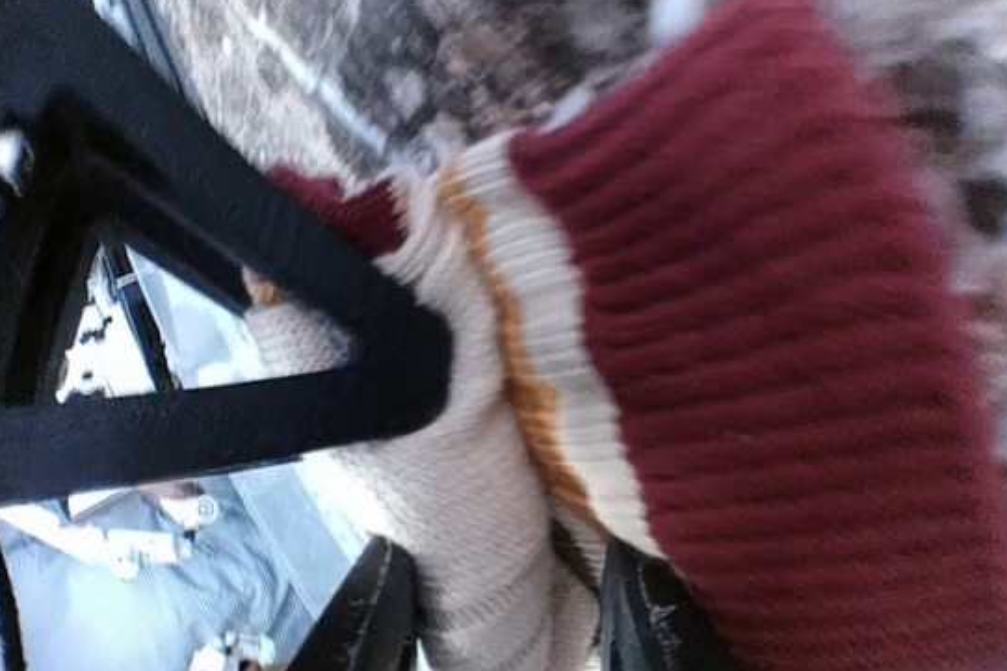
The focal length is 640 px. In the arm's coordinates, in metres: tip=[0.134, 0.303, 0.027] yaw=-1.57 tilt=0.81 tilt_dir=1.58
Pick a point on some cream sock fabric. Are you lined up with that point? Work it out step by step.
Cream sock fabric: at (454, 491)
Spot straight below the gripper: (575, 498)
Offset right in the image ≈ -0.010 m
Offset up in the image ≈ 0.003 m
Image right, in the arm's axes = (cos(yaw), sin(yaw)) = (cos(-1.57), sin(-1.57)) = (0.001, -1.000)
Image up, in the arm's axes = (-sin(yaw), cos(yaw)) = (1.000, 0.001)
Move = offset right × image right + offset up × image up = -0.010 × (0.001, -1.000) + 0.003 × (1.000, 0.001) = (0.003, 0.010) m
Target = tip + move = (0.134, 0.303) + (0.003, 0.010) = (0.137, 0.313) m
Distance to move = √(0.003² + 0.010²) = 0.010 m
Lined up (within 0.02 m)? 0.010 < 0.02, so yes
